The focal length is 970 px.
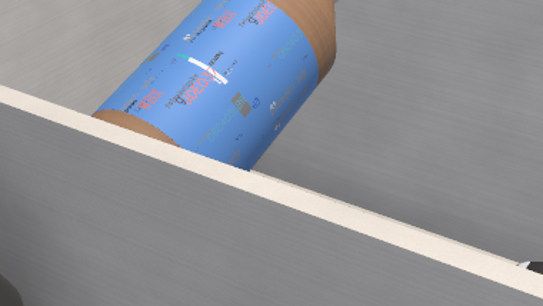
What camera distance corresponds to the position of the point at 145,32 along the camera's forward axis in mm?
602

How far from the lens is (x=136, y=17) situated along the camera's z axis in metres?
0.591

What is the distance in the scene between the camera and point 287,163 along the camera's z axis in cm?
70.1

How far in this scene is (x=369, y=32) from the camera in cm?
61.0

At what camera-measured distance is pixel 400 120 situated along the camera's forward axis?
627mm

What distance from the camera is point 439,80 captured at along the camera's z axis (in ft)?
1.958

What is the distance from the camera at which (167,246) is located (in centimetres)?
34.5

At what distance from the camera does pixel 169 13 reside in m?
0.618
